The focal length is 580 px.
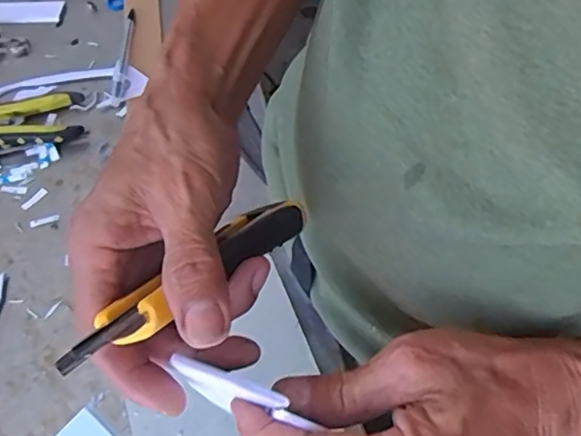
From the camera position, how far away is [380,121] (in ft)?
0.859

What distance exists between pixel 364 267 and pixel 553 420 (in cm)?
11.3

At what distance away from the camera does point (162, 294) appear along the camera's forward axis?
23.3 cm

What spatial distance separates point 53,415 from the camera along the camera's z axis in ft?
1.343

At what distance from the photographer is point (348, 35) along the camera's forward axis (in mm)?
273

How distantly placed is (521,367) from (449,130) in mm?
102

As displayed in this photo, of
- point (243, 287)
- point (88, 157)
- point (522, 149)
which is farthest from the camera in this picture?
point (88, 157)

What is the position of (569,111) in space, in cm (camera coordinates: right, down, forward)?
(10.2, -3.9, 21.2)

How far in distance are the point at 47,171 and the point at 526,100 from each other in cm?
44.3

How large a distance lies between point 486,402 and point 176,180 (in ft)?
0.490

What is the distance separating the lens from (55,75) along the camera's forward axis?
1.956ft

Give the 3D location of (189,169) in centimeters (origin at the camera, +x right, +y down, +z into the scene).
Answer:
(-4.2, -2.0, 24.0)

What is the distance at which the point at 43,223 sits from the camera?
49.7 cm

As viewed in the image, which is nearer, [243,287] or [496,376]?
[496,376]

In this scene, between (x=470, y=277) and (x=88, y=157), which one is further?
(x=88, y=157)

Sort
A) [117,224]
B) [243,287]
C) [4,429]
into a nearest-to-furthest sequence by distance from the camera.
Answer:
[117,224], [243,287], [4,429]

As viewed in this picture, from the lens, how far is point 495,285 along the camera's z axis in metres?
0.258

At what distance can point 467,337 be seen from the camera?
0.799 feet

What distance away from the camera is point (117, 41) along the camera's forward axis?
62.5 centimetres

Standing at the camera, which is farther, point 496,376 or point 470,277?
point 470,277

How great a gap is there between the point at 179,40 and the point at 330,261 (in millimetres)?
146

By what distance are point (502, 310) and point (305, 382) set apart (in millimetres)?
95

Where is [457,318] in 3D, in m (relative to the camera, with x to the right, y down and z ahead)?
(0.079, 0.048, 0.275)
